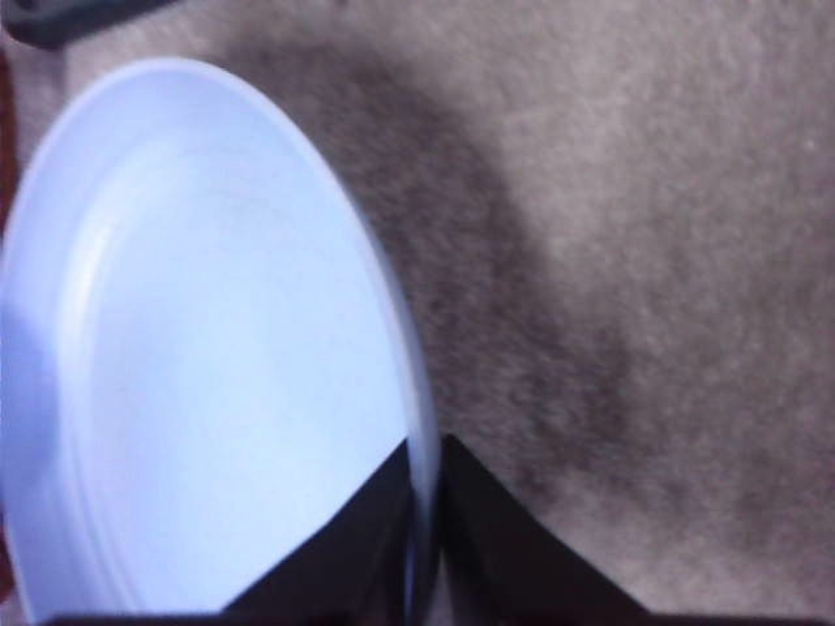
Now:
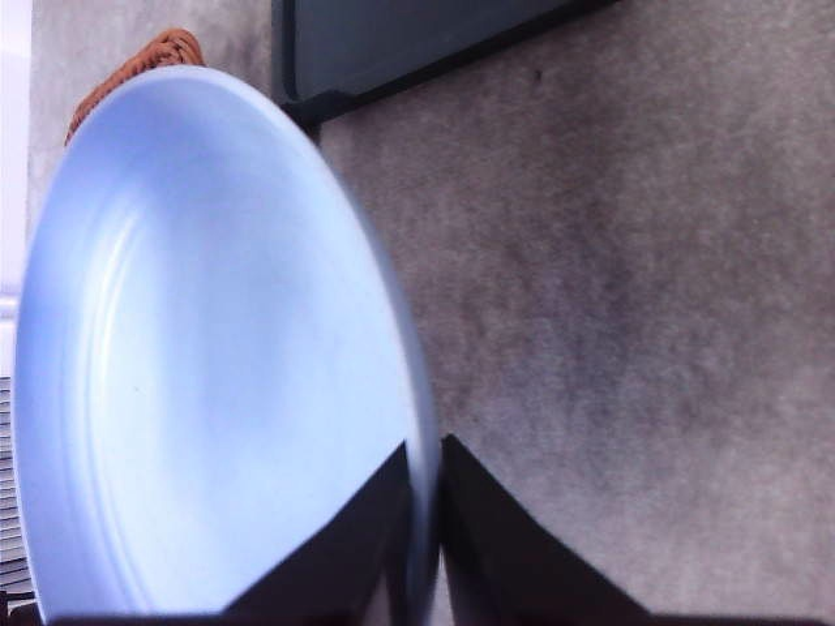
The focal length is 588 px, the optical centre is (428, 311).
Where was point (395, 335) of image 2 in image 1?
moved
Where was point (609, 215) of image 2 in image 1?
[436, 208]
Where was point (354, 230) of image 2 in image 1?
moved
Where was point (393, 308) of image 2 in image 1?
moved
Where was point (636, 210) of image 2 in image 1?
[468, 204]
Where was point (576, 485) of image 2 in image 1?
hidden
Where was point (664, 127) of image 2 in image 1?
[506, 88]
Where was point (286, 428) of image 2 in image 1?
out of view
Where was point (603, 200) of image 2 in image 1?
[427, 186]
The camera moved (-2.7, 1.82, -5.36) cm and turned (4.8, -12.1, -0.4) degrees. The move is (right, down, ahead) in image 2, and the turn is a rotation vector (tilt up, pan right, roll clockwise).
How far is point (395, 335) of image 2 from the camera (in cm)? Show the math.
In image 1: it moved, so can't triangulate
Depth by eye ~ 9.9 cm
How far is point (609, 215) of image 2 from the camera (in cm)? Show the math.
In image 1: (436, 208)
Lens distortion: small
Corrected for the turn = (436, 208) rotated by (-4.8, 12.1, 0.4) degrees = (562, 257)
Parallax in x = 562 - 609 = -47 px
Pixels from centre = 562 - 428 = 134 px
Depth = (focal length * move right - pixels from centre * move ahead) / parallax = (588 * (-2.7) - 134 * (-5.36)) / (-47) = (-1587.6 - (-718.24)) / (-47) = -869.36 / (-47) = 18.5 cm
